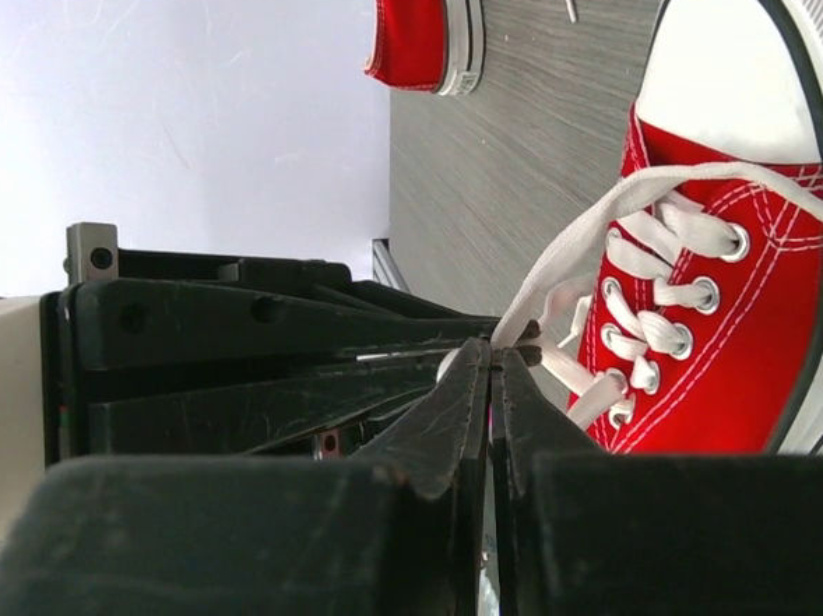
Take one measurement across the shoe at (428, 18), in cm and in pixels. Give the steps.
Real span ≈ 6.4 cm
Edges: (376, 14), (480, 22)
Span in the image = √((480 - 376)² + (22 - 14)²) = 104 px
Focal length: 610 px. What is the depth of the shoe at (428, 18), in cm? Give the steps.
Distance from the camera = focal length · real span / span in the image = 610 · 6.4 / 104 = 37.5 cm
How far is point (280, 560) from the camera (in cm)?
3.0
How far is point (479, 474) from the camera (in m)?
0.079
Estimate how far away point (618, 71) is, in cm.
25.7
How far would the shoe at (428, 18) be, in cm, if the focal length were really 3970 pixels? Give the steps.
Distance from the camera = focal length · real span / span in the image = 3970 · 6.4 / 104 = 244.3 cm
